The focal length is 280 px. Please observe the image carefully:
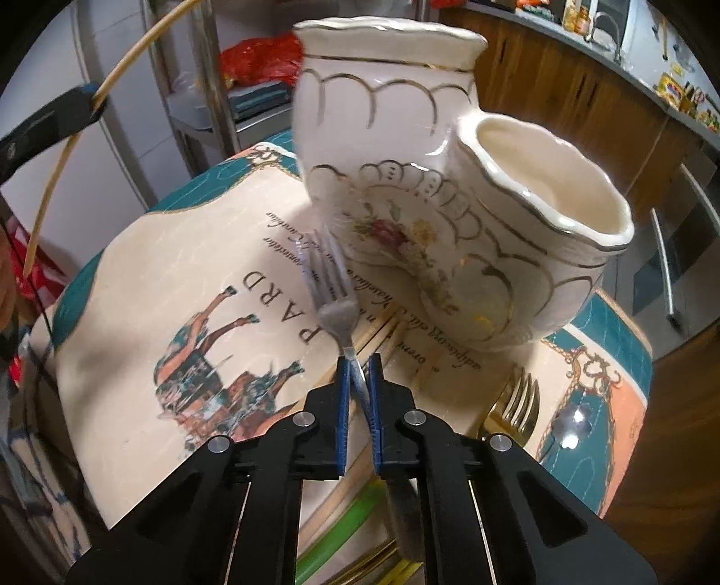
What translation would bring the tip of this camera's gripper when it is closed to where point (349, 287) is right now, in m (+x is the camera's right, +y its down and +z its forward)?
(-0.007, -0.042, 0.025)

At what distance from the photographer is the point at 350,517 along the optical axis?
98mm

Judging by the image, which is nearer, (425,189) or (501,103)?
(425,189)

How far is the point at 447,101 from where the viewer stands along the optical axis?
0.08m

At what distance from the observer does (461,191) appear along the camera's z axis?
8.5 centimetres

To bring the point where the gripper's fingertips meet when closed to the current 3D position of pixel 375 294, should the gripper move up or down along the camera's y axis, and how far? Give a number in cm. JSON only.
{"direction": "up", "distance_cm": 3.8}

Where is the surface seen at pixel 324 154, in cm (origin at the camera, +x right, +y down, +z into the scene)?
(-1.5, -5.9, 10.2)

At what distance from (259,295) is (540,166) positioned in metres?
0.17

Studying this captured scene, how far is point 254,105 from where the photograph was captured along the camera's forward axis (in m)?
0.36

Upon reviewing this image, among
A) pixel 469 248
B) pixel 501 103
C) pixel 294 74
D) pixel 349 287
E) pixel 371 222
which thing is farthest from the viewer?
pixel 501 103

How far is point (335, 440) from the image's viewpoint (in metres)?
0.07

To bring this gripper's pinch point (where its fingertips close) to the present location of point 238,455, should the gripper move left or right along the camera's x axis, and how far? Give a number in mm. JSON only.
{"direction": "left", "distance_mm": 37}

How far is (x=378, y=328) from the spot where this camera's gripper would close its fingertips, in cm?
2.8

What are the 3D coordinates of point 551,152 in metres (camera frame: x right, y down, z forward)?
(0.089, -0.068, 0.094)

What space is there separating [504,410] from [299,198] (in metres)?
0.19

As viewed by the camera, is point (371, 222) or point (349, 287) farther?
point (349, 287)

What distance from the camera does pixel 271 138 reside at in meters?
0.24

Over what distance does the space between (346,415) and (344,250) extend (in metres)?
0.10

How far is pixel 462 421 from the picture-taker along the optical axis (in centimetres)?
12.3

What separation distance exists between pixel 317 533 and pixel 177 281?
17.3cm

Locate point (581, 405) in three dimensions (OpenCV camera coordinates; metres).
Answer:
(0.136, 0.066, 0.120)

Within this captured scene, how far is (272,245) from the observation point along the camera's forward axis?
6.86 inches

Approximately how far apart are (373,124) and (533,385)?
0.15 meters

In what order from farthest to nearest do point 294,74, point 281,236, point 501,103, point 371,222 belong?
point 501,103 → point 294,74 → point 281,236 → point 371,222

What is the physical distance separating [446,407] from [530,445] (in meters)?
0.06

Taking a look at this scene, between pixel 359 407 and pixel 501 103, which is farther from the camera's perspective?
pixel 501 103

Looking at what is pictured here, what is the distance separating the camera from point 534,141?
95 mm
